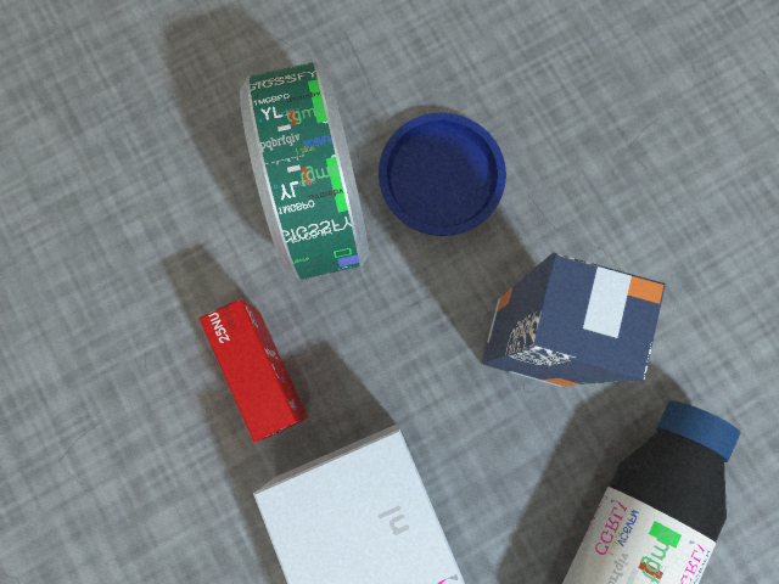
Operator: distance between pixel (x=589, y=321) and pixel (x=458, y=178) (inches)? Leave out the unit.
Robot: 5.2
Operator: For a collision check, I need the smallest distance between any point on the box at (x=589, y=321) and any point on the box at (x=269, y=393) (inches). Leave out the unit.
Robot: 3.3
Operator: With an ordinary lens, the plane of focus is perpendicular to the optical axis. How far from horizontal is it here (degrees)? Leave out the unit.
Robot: 9
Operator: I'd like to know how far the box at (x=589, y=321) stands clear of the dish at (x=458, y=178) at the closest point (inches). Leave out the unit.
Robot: 1.4
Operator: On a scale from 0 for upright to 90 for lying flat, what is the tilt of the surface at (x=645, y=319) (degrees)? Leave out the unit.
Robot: 90
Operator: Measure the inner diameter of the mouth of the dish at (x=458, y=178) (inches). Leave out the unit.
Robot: 2.1
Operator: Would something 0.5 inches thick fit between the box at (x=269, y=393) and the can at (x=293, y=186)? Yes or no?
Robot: Yes
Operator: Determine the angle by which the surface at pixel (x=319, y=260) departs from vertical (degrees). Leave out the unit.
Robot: 17
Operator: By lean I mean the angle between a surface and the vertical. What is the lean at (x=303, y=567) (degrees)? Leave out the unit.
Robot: 90
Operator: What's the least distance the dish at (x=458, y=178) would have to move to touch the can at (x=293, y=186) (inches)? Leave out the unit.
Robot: 0.5
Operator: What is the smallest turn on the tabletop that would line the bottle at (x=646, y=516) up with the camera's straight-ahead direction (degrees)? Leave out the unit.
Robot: 24
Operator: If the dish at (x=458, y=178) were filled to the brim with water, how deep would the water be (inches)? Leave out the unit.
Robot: 0.3
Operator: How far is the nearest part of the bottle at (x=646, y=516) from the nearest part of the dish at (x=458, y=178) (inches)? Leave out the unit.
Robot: 4.5
